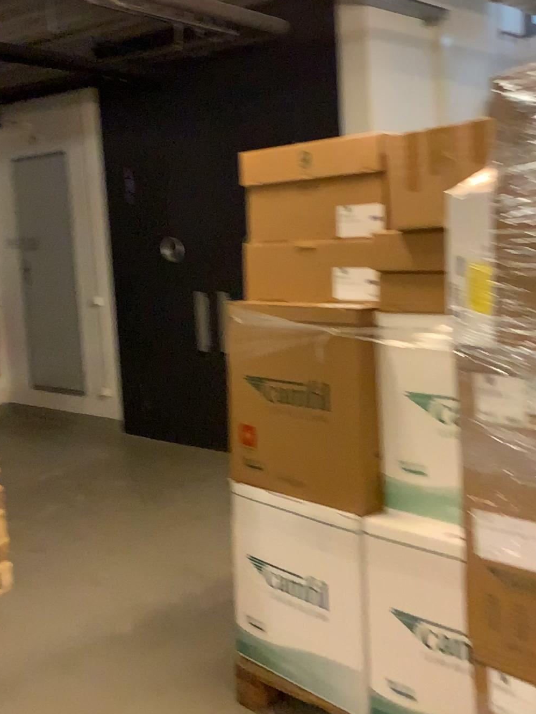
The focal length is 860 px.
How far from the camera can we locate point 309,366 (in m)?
2.65

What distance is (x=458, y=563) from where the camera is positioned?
2.22 m

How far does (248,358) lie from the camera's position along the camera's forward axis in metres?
2.84

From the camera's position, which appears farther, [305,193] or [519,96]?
[305,193]

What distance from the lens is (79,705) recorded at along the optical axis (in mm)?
3057

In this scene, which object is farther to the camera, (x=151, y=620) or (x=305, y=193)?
(x=151, y=620)

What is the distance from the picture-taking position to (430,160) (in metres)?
2.22

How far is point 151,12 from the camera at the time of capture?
471cm

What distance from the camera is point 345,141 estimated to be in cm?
260

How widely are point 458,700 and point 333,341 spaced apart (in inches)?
41.0

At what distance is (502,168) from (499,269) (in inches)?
7.4

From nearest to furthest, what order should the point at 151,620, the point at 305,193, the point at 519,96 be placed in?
the point at 519,96 → the point at 305,193 → the point at 151,620

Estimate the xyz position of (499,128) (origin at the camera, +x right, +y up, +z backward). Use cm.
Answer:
(43, 42, -157)

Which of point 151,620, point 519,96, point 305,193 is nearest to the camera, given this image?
point 519,96

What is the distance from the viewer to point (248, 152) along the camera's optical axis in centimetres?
286

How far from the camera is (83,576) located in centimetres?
416

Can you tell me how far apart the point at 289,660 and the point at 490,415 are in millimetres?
1485

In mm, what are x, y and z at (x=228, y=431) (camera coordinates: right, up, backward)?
(-135, -254, -2981)

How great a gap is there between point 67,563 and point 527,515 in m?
3.13

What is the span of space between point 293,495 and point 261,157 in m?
1.11

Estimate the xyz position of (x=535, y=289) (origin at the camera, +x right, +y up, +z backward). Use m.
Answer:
(0.49, 0.12, -1.57)

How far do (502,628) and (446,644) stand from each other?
0.65m
